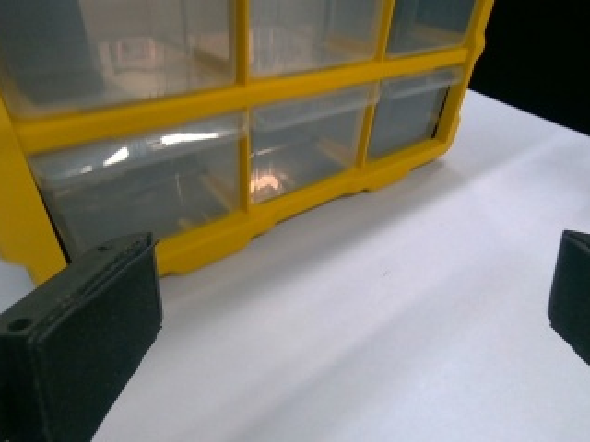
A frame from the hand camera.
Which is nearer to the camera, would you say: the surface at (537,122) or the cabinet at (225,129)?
The cabinet at (225,129)
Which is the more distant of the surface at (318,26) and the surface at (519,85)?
The surface at (519,85)
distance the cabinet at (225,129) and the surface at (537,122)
50.5 cm
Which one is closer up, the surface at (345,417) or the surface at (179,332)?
The surface at (345,417)
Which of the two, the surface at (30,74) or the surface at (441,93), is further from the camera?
The surface at (441,93)
